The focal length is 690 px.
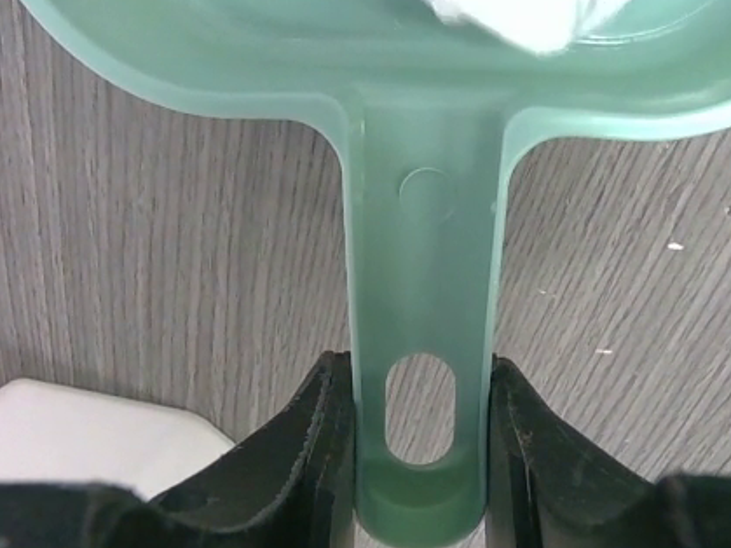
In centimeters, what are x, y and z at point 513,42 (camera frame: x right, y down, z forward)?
(2.4, -3.8, 11.0)

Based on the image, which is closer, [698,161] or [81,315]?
[698,161]

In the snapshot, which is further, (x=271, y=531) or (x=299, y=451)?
(x=299, y=451)

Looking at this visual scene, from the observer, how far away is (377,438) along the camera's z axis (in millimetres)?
123

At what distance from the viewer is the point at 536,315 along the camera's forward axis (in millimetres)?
169

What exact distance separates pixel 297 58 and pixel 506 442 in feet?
0.245

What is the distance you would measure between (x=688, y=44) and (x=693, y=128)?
25 millimetres

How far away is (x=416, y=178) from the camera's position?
10.6 centimetres

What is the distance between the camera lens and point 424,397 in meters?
0.195

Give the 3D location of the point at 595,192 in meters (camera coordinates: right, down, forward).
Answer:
(0.051, -0.018, 0.148)

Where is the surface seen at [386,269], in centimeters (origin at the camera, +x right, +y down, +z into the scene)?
(0.4, -0.1, 11.2)

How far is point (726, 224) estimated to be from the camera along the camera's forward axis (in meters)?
0.143

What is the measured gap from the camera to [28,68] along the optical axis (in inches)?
6.65

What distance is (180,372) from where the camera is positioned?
0.704ft

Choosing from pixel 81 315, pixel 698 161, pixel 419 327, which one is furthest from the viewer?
pixel 81 315

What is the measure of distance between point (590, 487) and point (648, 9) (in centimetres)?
8.4

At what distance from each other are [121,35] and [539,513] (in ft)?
0.319

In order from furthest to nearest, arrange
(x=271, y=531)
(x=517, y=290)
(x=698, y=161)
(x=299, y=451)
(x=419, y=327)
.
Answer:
(x=517, y=290)
(x=698, y=161)
(x=419, y=327)
(x=299, y=451)
(x=271, y=531)

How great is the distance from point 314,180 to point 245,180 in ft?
0.059

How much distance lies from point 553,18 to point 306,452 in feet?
0.252

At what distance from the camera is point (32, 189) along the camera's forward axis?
0.620ft

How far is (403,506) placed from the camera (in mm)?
126

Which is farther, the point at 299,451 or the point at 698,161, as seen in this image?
the point at 698,161
